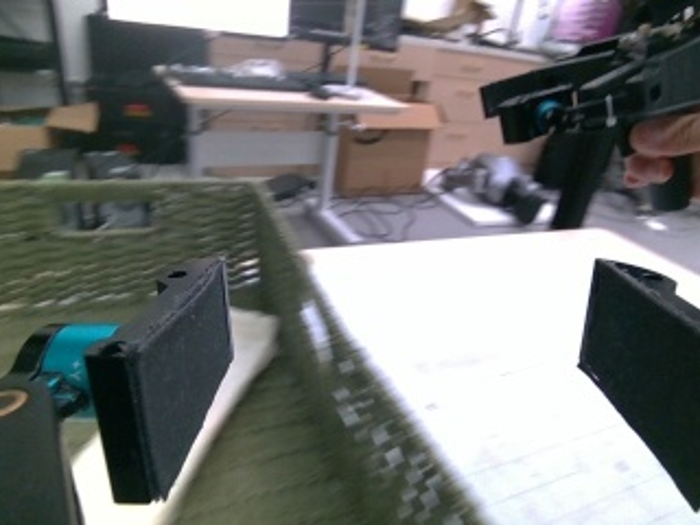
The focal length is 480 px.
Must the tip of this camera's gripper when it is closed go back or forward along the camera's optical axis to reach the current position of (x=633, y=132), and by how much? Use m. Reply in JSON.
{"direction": "forward", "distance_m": 0.163}

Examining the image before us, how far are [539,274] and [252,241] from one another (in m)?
0.381

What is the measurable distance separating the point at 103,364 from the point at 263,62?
188.0 cm

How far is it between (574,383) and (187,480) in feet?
1.092

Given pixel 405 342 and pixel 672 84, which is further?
pixel 405 342

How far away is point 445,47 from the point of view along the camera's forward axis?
2724 mm

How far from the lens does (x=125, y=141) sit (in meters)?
2.535

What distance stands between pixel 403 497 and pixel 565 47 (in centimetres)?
363.0

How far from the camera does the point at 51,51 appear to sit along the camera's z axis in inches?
93.59

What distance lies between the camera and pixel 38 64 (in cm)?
238.7

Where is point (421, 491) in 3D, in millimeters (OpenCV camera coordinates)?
(29, 94, 194)

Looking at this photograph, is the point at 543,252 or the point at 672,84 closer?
the point at 672,84

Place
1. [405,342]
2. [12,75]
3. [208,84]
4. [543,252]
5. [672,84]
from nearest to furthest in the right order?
1. [672,84]
2. [405,342]
3. [543,252]
4. [208,84]
5. [12,75]

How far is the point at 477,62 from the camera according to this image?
9.384 feet

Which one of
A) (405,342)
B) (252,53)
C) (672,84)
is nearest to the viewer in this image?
(672,84)

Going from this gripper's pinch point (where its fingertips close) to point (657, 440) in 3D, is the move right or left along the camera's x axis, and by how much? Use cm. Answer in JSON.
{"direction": "right", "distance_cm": 3.9}

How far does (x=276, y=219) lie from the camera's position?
14.63 inches

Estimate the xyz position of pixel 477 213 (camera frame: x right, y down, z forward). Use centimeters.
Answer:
(69.3, -26.7, 255.0)

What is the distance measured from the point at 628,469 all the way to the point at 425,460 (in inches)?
9.63

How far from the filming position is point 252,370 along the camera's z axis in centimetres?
36.9

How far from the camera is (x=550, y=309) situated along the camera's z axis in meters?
0.540

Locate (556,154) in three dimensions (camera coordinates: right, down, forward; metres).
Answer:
(1.309, -0.686, 2.961)

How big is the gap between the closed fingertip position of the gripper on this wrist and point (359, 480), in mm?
196

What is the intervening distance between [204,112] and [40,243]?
1.521m

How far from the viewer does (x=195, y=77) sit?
1559 mm

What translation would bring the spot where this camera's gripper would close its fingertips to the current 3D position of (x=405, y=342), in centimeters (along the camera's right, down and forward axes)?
(4.1, 7.0, 34.1)
